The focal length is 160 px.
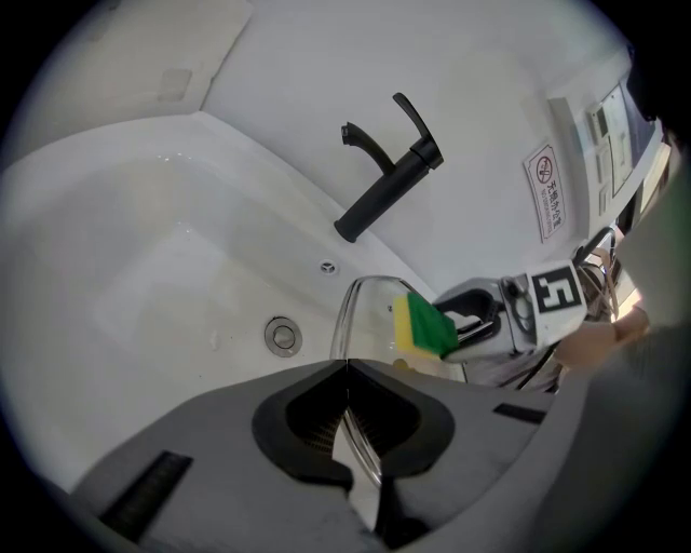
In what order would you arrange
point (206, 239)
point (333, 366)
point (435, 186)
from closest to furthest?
point (333, 366), point (206, 239), point (435, 186)

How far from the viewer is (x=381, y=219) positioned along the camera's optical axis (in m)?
0.314

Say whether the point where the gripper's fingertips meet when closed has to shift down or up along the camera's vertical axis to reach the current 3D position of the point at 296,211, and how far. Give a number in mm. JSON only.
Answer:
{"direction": "up", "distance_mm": 144}

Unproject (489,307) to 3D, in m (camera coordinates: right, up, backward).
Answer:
(0.206, -0.044, -0.188)

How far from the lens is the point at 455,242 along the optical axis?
334mm

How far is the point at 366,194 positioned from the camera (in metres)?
0.216

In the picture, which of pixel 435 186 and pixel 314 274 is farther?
pixel 435 186

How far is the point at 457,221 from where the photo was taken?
12.05 inches

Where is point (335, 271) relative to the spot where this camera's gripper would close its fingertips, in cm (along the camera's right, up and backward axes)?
(-2.4, 6.1, -12.5)

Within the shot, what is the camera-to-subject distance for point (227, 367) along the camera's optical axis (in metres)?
0.152

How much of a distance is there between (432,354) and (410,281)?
7.31 inches

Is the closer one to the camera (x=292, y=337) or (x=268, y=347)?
(x=268, y=347)

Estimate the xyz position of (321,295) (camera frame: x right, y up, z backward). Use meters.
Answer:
(-0.041, -0.030, -0.259)

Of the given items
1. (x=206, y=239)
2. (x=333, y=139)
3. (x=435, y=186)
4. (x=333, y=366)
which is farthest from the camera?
(x=435, y=186)

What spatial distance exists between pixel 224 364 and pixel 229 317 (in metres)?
0.060

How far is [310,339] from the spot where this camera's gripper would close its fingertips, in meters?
0.160

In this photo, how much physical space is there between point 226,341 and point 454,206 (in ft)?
1.485

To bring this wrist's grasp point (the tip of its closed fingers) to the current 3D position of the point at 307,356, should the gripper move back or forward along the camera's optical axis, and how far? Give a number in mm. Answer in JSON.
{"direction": "forward", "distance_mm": 122}

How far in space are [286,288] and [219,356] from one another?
133mm

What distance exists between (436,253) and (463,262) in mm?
91

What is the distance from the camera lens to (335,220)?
254mm

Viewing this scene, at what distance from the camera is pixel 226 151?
167 millimetres

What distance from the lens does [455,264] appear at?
0.367 meters

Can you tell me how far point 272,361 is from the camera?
0.645 ft

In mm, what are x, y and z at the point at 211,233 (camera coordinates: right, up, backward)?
(-190, 61, -185)

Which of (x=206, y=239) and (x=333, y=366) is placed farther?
(x=206, y=239)

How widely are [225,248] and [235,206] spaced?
6.5 centimetres
